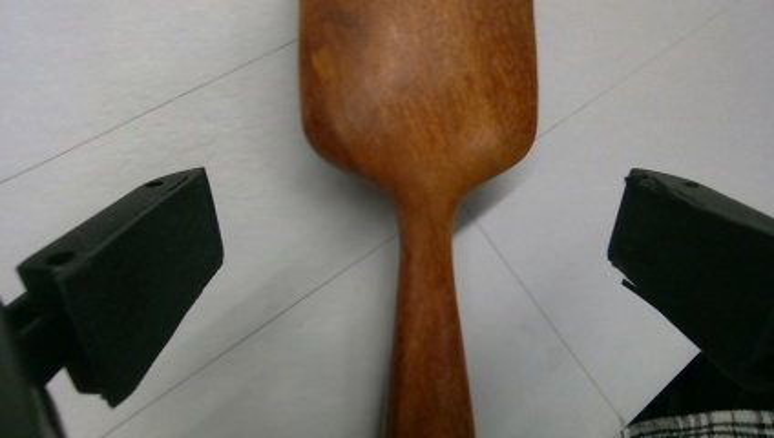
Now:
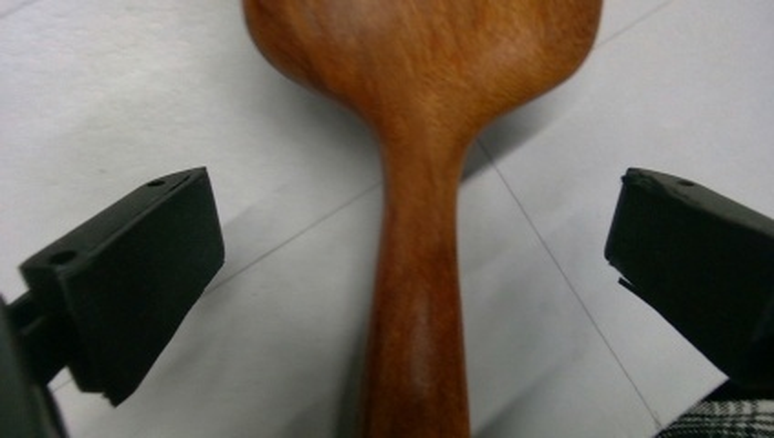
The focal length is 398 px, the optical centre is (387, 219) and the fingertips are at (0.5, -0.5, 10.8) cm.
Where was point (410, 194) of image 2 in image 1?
[420, 241]
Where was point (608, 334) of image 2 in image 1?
[574, 348]
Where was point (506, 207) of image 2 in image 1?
[486, 251]
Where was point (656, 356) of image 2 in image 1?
[613, 364]
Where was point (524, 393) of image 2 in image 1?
[511, 398]
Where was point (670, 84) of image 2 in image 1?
[597, 160]
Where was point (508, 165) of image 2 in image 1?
[486, 220]
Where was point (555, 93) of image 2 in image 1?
[513, 172]
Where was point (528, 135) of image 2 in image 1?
[498, 200]
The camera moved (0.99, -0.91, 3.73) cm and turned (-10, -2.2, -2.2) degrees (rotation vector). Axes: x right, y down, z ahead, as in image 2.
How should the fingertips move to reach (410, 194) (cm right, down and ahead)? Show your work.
Match in image 1: (420, 241)
Lens distortion: small
Corrected for the turn = (420, 241) rotated by (10, 2.2, 2.2) degrees = (436, 173)
Parallax in x = 436 - 410 = 26 px
Pixels from centre = 436 - 387 = 49 px
Depth = (focal length * move right - pixels from centre * move ahead) / parallax = (398 * 0.99 - 49 * 3.73) / 26 = (394.02 - 182.77) / 26 = 211.25 / 26 = 8.1 cm
Right of the camera = (x - centre x) * depth / focal length = (410 - 387) * 8.1 / 398 = 0.5 cm
Down from the camera = (y - centre y) * depth / focal length = (194 - 219) * 8.1 / 398 = -0.5 cm
From the fingertips = (right, down, depth) - fingertips = (0.5, -0.5, 8.1) - (0.5, -0.5, 10.8) = (0.0, 0.0, -2.7) cm
Between the fingers? maybe
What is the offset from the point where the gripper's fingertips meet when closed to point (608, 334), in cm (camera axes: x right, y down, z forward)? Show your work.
Match in image 1: (574, 348)
Lens distortion: small
Corrected for the turn = (574, 348) rotated by (10, 2.2, 2.2) degrees = (581, 283)
Parallax in y = 283 - 334 = -51 px
Pixels from centre = 283 - 219 = 64 px
Depth = (focal length * move down - pixels from centre * move ahead) / parallax = (398 * (-0.91) - 64 * 3.73) / (-51) = (-362.18 - 238.72) / (-51) = -600.9 / (-51) = 11.8 cm
Right of the camera = (x - centre x) * depth / focal length = (608 - 387) * 11.8 / 398 = 6.6 cm
Down from the camera = (y - centre y) * depth / focal length = (334 - 219) * 11.8 / 398 = 3.4 cm
From the fingertips = (right, down, depth) - fingertips = (6.6, 3.4, 11.8) - (0.5, -0.5, 10.8) = (6.1, 3.9, 1.0) cm
Between the fingers? no
